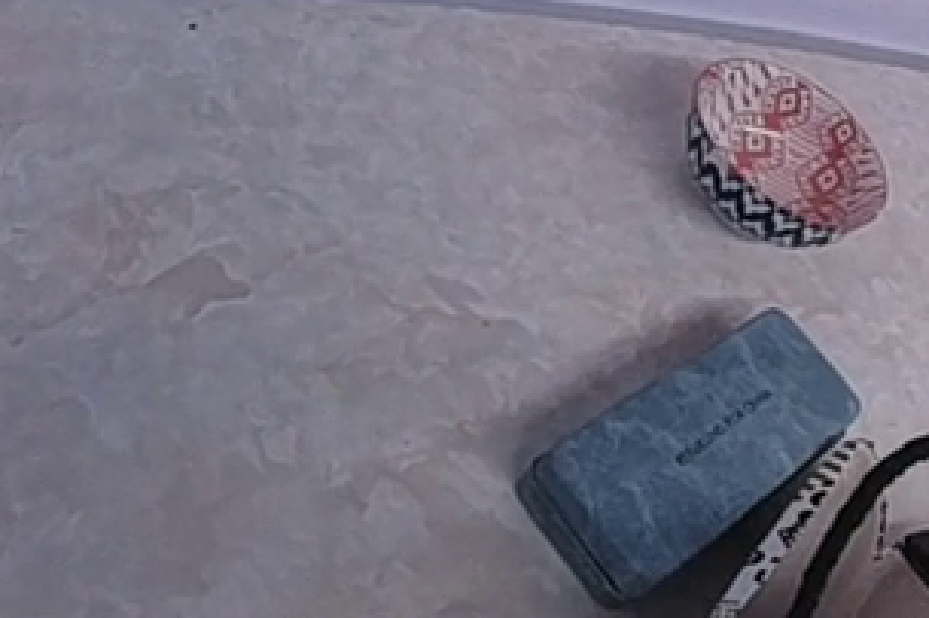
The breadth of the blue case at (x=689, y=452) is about 6.4 centimetres.
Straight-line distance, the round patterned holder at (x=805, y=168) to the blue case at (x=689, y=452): 23.4 centimetres.
